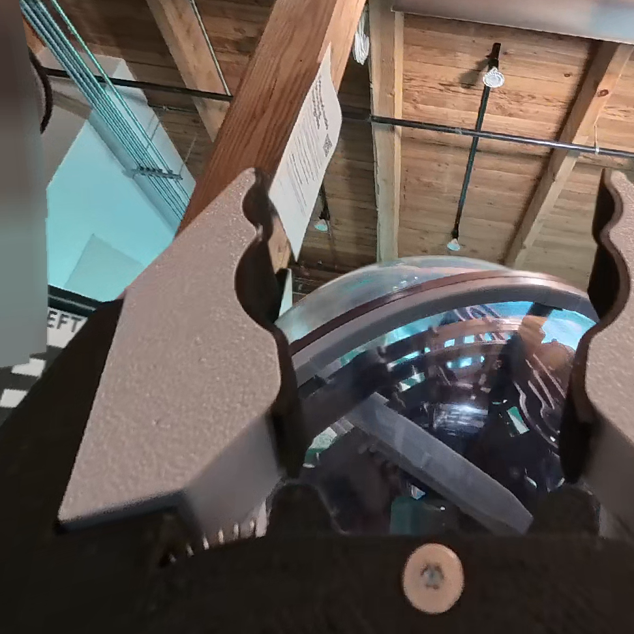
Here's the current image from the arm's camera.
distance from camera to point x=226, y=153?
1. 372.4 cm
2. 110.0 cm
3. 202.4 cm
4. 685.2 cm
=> 2.
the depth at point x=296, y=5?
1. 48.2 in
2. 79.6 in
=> 1.
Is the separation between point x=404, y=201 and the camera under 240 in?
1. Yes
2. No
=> 1.
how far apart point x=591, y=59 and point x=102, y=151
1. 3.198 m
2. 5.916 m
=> 1.
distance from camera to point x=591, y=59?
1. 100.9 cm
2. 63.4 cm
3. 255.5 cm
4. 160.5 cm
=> 3.
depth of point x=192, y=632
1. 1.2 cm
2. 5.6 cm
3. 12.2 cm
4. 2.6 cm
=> 2.
